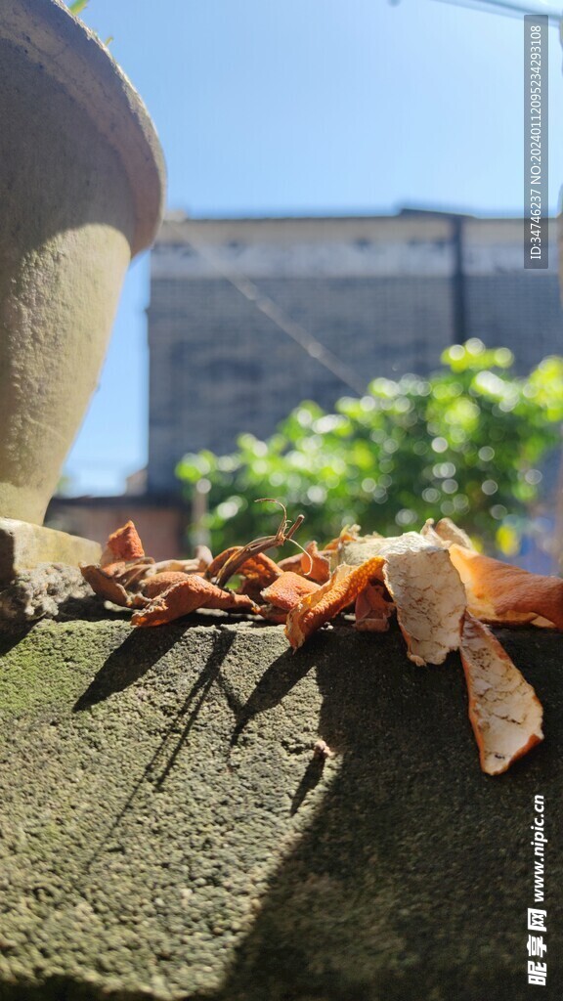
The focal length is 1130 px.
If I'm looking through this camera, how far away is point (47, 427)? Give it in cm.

63.0

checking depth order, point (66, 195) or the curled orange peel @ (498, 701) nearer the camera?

curled orange peel @ (498, 701)

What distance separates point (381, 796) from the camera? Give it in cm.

48.3

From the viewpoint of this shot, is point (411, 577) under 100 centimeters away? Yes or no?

yes

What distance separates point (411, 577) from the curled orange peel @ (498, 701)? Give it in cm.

7.5

